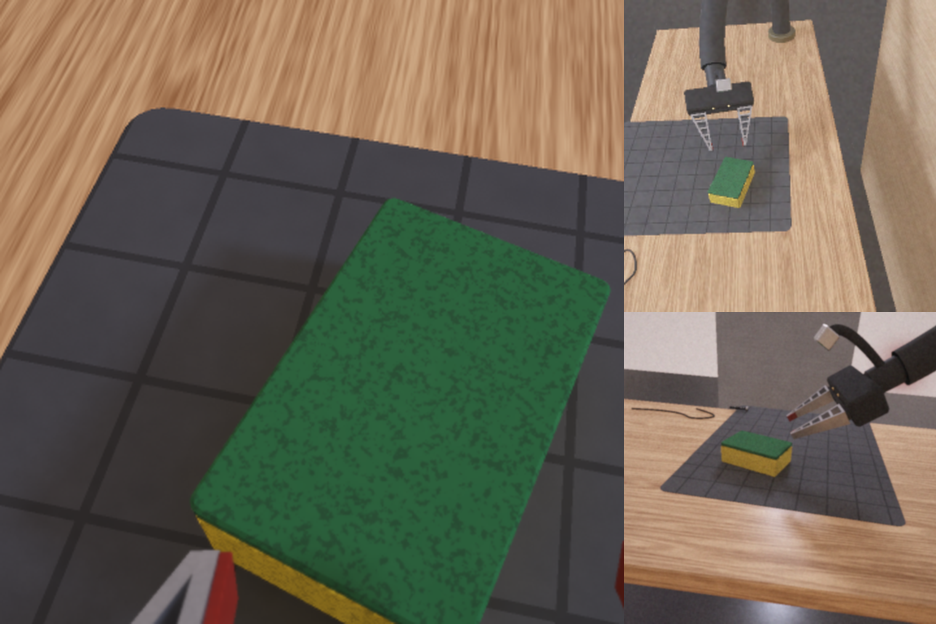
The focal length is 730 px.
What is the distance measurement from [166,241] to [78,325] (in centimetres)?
4.1

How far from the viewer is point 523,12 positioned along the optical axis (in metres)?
0.32

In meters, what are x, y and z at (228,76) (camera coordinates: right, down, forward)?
(-0.033, -0.095, 0.299)

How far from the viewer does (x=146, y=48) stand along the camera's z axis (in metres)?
0.31

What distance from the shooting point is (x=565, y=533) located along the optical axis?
19.3cm

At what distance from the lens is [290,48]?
30.8 cm

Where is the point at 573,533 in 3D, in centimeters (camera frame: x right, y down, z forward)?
(7.1, 6.0, 19.3)

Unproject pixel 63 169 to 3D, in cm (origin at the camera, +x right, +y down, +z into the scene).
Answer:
(-9.0, -5.2, 27.3)

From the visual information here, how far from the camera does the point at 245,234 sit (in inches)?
9.98

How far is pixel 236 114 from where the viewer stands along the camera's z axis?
0.942 feet

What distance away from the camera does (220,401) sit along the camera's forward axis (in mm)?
219

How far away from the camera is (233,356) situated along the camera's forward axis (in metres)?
0.23

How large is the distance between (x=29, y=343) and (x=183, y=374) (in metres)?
0.05

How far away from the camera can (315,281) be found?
24.2cm
